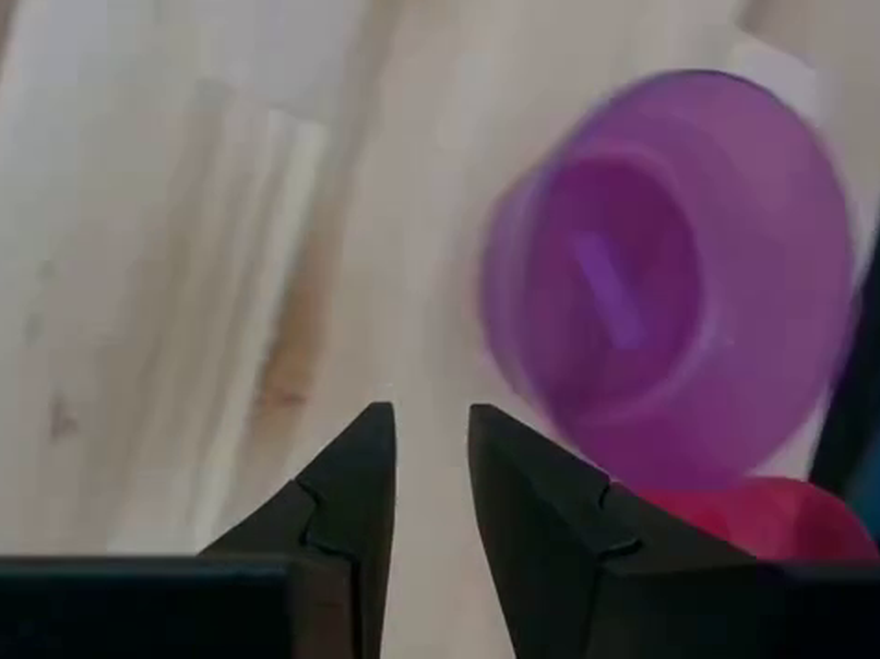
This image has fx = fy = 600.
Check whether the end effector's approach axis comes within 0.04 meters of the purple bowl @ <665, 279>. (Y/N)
N

